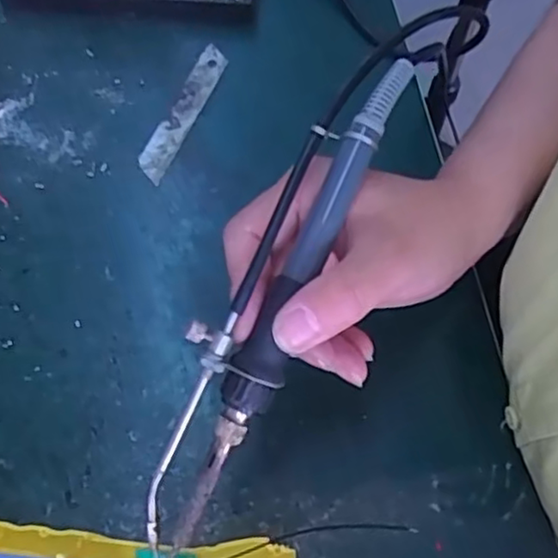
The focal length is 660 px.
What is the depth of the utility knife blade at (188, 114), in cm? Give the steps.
Opposite edges: (219, 50), (145, 175)
Physical size ≈ 8.6 cm
Size in the image = √((219 − 145)² + (175 − 50)²) = 145 px
Depth = focal length × physical size ÷ size in the image = 660 × 8.6 ÷ 145 = 39.1 cm
